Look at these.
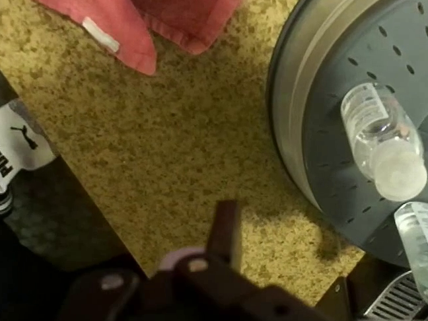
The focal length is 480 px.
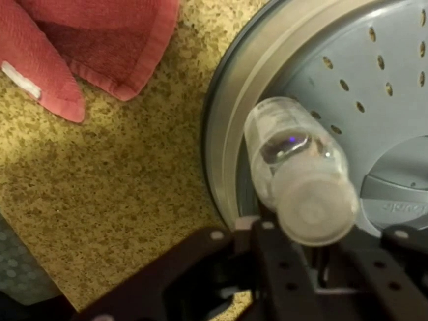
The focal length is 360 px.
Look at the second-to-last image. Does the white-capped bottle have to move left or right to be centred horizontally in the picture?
Left

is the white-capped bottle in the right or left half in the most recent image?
Right

